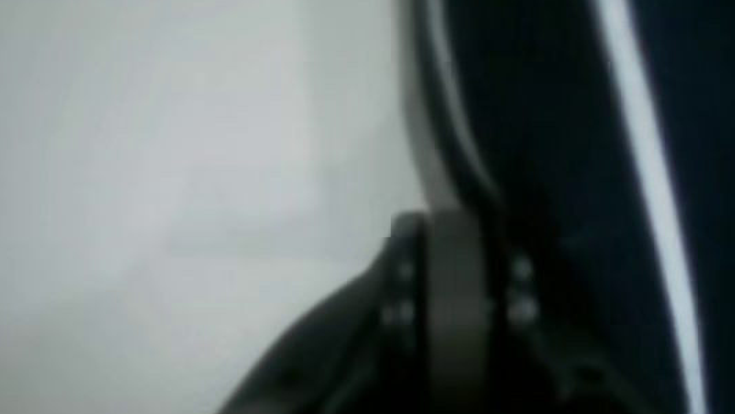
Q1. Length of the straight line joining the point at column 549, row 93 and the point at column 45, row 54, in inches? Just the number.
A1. 3.4

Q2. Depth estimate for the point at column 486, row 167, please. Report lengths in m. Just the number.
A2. 0.122

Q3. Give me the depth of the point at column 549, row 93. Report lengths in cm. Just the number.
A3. 12.5

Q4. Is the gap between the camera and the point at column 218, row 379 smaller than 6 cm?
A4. Nope.

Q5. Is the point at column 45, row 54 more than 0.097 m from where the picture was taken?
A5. Yep.

